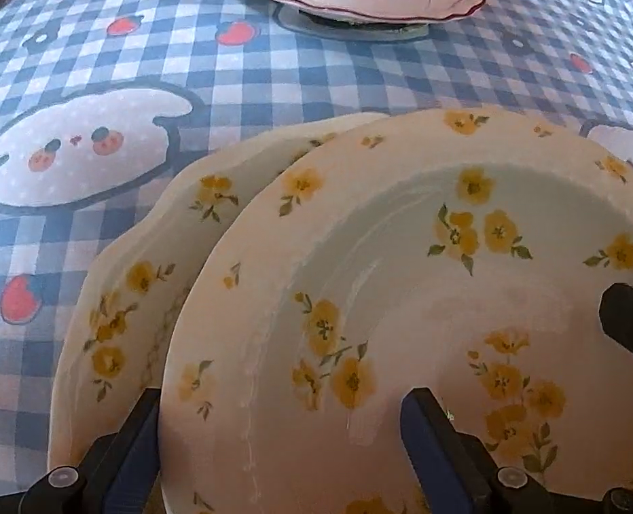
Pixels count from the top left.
From the lens, the spot at pixel <426, 283> is about 13.3 centimetres away.
The spot at pixel <289, 185> has a depth from the camera of 12.1 centimetres.
The Euclidean distance from the spot at pixel <327, 324> to the spot at pixel <177, 6> measures 23.3 centimetres.
The spot at pixel <289, 185> and the spot at pixel <317, 261> sit about 2.4 centimetres from each other.
The estimated distance from the spot at pixel <426, 283> to the spot at pixel <326, 25> is 18.1 centimetres.
Between the spot at pixel <317, 261> and the spot at pixel <252, 458>, the lens is nearest to the spot at pixel <252, 458>.
By my estimate, the spot at pixel <177, 6> is 22.8 centimetres from the camera.
The camera is separated from the spot at pixel <327, 324> by 11.9 centimetres.
